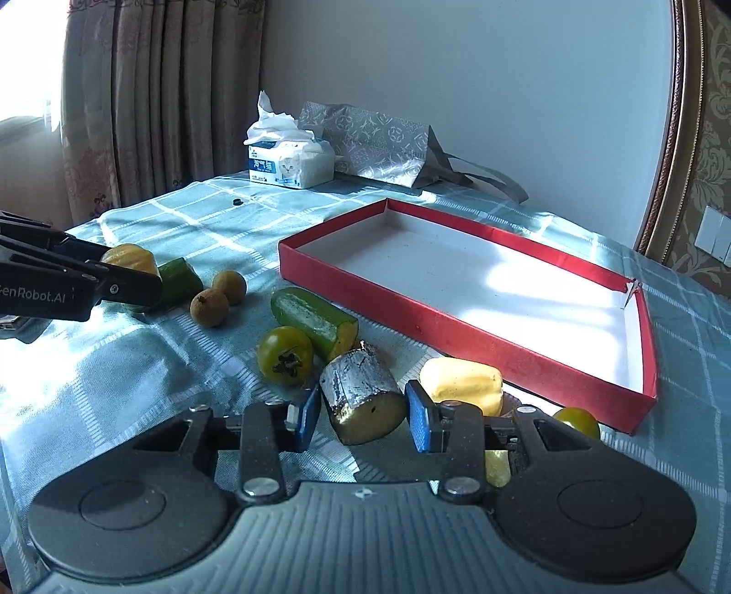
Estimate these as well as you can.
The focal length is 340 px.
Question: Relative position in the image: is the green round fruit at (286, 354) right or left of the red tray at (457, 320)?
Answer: Left

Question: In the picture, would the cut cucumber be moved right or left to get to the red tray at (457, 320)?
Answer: Right

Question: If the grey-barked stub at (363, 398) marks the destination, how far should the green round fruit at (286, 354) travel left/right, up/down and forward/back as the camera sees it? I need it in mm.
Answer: Right: 42 mm / down: 5 mm / back: 66 mm

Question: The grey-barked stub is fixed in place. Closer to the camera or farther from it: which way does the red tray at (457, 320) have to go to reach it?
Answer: Closer

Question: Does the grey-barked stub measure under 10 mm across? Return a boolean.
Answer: False

